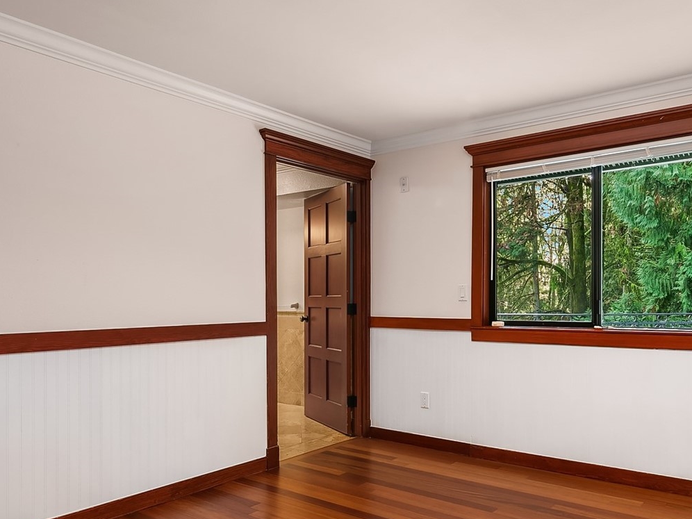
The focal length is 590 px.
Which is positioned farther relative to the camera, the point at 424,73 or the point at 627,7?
the point at 424,73

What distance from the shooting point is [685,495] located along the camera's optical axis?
127 inches

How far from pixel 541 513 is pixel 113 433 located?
2.37 meters

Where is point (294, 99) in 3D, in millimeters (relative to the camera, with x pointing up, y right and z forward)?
(1033, -319, 3976)

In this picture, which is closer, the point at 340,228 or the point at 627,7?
the point at 627,7

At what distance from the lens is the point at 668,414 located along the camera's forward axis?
3.34 metres

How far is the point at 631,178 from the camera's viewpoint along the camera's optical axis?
372 centimetres

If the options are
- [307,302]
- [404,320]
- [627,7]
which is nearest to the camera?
[627,7]

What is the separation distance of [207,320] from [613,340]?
2.60 metres

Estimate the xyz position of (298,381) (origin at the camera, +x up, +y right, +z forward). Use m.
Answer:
(-1.35, -0.50, 6.42)

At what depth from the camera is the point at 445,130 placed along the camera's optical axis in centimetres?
456

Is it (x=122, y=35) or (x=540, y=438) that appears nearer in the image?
(x=122, y=35)

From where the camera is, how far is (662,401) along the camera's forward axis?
11.1ft

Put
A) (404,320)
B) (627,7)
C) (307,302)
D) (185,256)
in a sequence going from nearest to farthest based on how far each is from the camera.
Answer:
(627,7), (185,256), (404,320), (307,302)

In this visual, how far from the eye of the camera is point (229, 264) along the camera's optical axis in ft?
12.9

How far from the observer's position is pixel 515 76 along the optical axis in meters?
3.49

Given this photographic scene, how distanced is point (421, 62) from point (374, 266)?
6.67 ft

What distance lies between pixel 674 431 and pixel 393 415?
2.15 m

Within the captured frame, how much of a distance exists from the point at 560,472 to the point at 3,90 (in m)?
3.85

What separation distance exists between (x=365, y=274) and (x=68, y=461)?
2668 millimetres

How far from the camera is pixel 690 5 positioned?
259cm

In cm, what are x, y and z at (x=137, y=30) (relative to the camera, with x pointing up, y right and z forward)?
(110, -99, 306)

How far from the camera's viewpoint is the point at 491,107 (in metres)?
4.07
